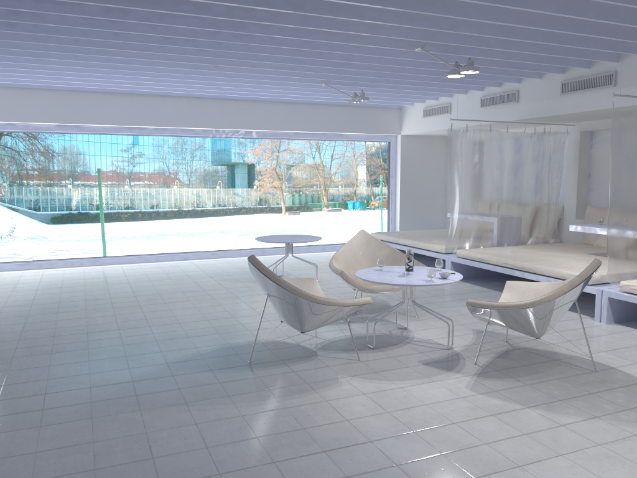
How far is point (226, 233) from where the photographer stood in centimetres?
1039

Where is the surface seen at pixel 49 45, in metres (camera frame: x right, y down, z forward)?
(-2.53, -1.81, 5.18)

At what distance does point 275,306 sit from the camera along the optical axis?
153 inches

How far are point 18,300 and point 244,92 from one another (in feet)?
12.9

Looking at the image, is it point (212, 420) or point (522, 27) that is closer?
point (212, 420)

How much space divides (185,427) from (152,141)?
7.67 m

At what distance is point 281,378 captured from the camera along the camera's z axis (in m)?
3.54

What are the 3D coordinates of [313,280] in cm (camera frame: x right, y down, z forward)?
(-4, 33, 447)

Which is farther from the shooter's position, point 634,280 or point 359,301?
point 634,280

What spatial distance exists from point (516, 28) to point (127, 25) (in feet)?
10.7

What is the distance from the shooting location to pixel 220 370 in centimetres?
369

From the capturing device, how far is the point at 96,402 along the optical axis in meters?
3.18

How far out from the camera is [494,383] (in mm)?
3467

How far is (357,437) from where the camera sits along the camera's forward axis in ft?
9.03

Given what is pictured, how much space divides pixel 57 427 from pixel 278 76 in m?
5.02

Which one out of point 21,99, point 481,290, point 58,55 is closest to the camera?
point 58,55

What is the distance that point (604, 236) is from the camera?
683 centimetres

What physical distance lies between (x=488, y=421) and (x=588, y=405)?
2.18 ft

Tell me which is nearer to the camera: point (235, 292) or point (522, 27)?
point (522, 27)

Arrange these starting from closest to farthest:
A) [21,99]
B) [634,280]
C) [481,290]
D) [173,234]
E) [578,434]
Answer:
1. [578,434]
2. [634,280]
3. [481,290]
4. [21,99]
5. [173,234]

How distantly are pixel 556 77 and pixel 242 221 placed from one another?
605 cm

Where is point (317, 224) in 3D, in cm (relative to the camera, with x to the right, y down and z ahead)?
(-2, -28, 1111)

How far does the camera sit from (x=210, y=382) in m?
3.48
